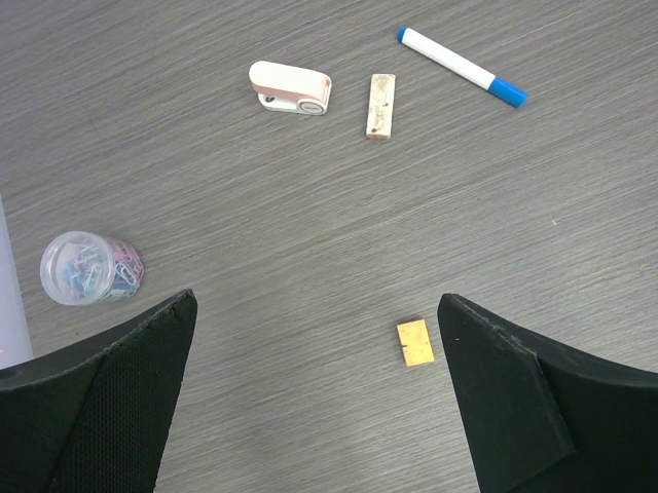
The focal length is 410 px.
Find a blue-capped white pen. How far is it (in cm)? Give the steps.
Location: (412, 38)
Opposite edges: (399, 31), (524, 101)
Size in the image = √((524 - 399)² + (101 - 31)²) = 143 px
Physical size ≈ 12.1 cm
Depth = focal length × physical size / size in the image = 410 × 12.1 / 143 = 34.7 cm
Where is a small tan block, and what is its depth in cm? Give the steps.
Location: (414, 338)
Opposite edges: (410, 321), (420, 362)
Size in the image = √((420 - 410)² + (362 - 321)²) = 42 px
Physical size ≈ 3.2 cm
Depth = focal length × physical size / size in the image = 410 × 3.2 / 42 = 31.2 cm
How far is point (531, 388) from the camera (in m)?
0.085
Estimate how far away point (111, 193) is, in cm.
37.8
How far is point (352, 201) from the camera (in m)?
0.342
